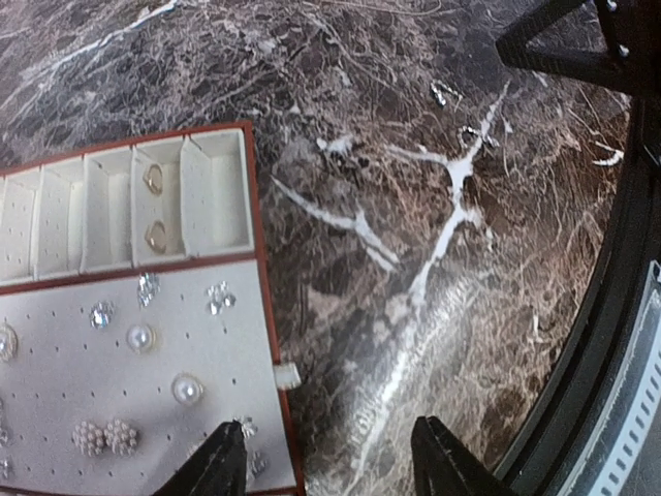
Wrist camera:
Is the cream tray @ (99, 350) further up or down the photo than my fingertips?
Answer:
up
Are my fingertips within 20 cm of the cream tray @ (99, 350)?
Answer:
yes
